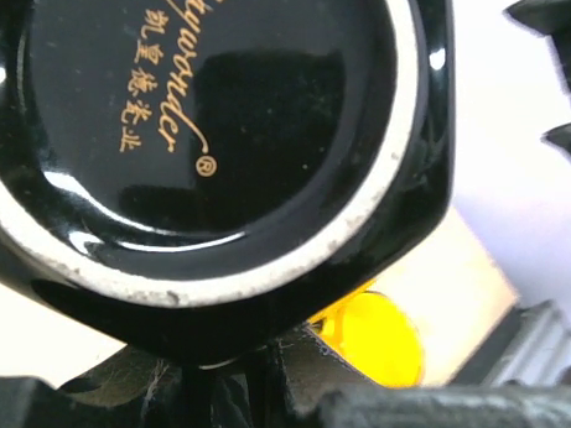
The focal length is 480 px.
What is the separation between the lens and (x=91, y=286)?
6.6cm

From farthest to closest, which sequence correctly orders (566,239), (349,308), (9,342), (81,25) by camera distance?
(566,239)
(349,308)
(9,342)
(81,25)

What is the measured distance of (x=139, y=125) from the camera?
7.4 cm

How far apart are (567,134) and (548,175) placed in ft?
1.644

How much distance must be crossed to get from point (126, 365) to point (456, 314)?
585mm

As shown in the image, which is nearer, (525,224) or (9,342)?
(9,342)

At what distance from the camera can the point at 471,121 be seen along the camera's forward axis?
28.62 inches

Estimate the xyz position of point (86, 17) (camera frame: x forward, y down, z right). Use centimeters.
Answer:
(7.2, -3.0, -3.1)

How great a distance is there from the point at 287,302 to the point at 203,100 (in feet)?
0.109

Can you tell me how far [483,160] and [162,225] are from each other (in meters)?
0.731

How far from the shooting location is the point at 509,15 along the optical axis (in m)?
0.244

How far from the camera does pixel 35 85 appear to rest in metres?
0.072

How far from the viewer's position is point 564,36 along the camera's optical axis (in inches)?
11.39

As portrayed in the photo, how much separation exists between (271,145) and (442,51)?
0.028 m

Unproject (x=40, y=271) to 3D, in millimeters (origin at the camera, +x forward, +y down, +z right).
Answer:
(66, 8, -35)

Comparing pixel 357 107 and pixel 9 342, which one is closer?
pixel 357 107

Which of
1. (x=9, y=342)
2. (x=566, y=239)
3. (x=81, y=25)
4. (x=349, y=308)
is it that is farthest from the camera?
(x=566, y=239)

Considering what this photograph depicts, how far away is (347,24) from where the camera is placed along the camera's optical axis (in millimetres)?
74

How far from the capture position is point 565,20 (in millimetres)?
264

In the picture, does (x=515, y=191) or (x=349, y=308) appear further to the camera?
(x=515, y=191)

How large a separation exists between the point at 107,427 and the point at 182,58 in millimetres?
55

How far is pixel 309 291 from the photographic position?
0.071 metres

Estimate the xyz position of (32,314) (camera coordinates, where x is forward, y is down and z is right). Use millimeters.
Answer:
(336, 72, -181)
